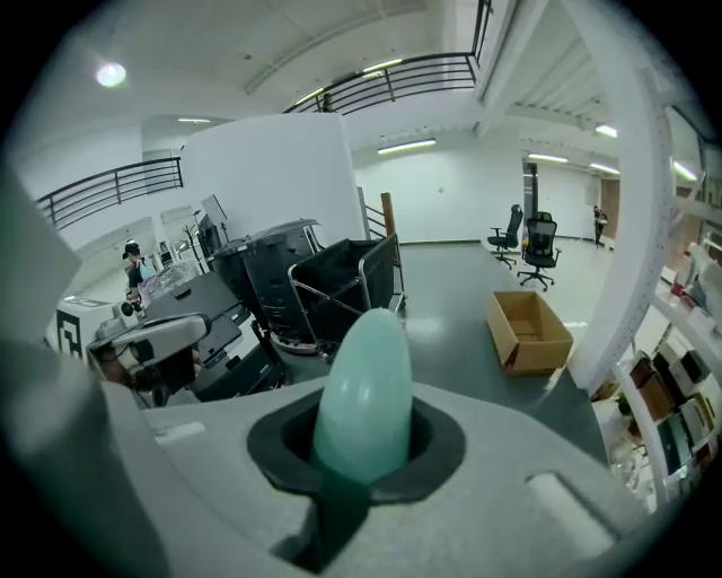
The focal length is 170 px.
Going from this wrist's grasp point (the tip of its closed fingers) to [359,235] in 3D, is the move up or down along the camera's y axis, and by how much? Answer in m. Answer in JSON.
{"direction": "up", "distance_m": 0.596}

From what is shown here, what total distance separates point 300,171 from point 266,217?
70.3cm

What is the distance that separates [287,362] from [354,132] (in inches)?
146.84

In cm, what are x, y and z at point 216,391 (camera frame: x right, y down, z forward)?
(-74.7, 51.3, 63.4)

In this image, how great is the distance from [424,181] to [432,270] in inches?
89.67

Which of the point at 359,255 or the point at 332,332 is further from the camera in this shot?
the point at 359,255

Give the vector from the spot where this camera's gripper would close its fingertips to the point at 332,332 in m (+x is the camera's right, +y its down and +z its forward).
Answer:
(-0.203, 0.239, 1.056)

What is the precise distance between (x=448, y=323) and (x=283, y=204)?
6.794 ft

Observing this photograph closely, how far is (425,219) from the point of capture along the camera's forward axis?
3.696 meters

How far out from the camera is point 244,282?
145.5 centimetres

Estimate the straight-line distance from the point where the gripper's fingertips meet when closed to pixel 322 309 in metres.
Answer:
1.000

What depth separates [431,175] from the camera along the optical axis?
10.474ft

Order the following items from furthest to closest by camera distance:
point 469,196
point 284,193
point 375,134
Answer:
point 469,196
point 375,134
point 284,193

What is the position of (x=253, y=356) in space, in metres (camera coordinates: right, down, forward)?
(-0.639, 0.384, 0.865)

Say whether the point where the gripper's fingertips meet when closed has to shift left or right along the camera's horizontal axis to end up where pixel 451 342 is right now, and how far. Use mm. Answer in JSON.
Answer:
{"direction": "right", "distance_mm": 722}

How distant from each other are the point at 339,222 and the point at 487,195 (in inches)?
137.91

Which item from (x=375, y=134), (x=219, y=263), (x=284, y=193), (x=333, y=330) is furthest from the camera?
(x=375, y=134)

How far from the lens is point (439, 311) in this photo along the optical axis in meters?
1.630

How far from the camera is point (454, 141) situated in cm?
265.5

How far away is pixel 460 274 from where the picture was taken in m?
2.245

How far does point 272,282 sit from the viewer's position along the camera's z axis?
1164 mm

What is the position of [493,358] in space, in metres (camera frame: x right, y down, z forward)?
(0.945, 0.488, 1.004)

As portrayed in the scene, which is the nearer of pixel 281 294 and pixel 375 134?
pixel 281 294

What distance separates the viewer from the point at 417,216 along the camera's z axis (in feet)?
12.235

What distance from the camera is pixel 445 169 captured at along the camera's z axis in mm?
3025

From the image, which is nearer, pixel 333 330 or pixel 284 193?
pixel 333 330

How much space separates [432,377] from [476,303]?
41.45 inches
